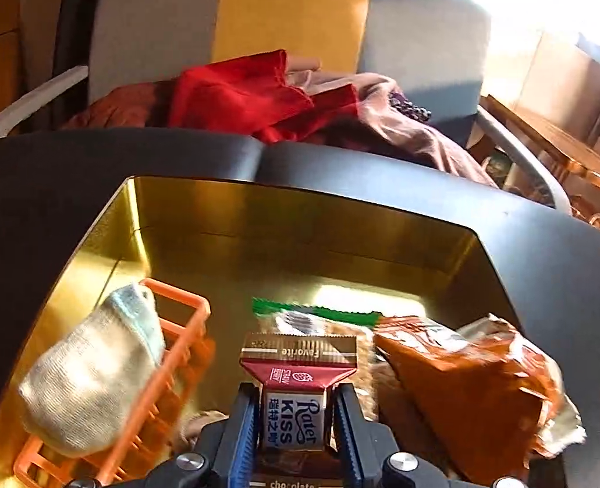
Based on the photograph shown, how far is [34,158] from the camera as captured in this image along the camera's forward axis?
1.238ft

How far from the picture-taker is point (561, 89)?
43.98 inches

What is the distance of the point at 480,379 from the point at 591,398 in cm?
22.6

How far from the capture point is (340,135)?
0.61m

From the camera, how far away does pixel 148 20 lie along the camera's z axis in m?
0.78

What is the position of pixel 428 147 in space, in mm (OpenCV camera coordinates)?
(215, -169, 564)

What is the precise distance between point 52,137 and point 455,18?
98.9 cm

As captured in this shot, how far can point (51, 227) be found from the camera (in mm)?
279

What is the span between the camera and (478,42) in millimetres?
816

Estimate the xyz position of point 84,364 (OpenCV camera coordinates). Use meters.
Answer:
(-0.081, 0.042, 0.111)

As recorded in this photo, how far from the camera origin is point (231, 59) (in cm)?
84.5

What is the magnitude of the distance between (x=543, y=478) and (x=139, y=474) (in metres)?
0.21

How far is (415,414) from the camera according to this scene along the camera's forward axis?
155 millimetres

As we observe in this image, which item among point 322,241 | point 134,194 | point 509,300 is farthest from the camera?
point 322,241

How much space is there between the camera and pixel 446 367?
14.0 cm

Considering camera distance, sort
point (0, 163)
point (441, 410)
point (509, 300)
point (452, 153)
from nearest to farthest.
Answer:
point (441, 410), point (509, 300), point (0, 163), point (452, 153)

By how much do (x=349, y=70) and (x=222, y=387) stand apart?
887 millimetres

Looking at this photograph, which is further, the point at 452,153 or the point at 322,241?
the point at 452,153

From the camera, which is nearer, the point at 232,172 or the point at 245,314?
the point at 245,314

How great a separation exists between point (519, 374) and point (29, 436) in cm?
22.6

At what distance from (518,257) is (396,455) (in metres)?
0.37

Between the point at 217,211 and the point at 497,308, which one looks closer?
the point at 497,308

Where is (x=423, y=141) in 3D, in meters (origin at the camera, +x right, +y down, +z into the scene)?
(0.211, -0.181, 0.574)
